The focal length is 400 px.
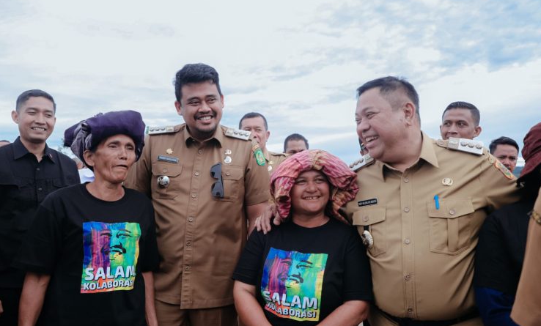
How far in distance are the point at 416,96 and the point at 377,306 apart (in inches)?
55.8

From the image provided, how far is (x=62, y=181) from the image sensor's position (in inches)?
141

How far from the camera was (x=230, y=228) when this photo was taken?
9.88 ft

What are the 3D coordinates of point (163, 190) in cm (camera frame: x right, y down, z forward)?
(-80, 20, 303)

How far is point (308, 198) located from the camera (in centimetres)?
253

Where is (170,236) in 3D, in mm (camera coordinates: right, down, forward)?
(-727, 533, 2939)

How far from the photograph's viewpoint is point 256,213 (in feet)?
10.3

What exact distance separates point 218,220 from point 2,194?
1.83m

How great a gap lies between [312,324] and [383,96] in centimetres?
148

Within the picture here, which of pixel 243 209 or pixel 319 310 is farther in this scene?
pixel 243 209

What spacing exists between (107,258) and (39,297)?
0.42m

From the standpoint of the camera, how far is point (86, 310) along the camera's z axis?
7.47 feet

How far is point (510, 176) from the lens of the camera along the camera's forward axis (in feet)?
8.07

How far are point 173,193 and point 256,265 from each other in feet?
2.98

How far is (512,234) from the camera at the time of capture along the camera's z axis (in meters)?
2.05

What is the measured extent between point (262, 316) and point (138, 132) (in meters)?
1.38

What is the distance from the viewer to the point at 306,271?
2.36 metres

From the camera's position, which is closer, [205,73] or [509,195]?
[509,195]

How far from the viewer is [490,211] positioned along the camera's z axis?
2417 mm

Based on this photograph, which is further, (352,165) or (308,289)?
(352,165)

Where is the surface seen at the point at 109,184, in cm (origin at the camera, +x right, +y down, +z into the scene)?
(-100, 14, 252)
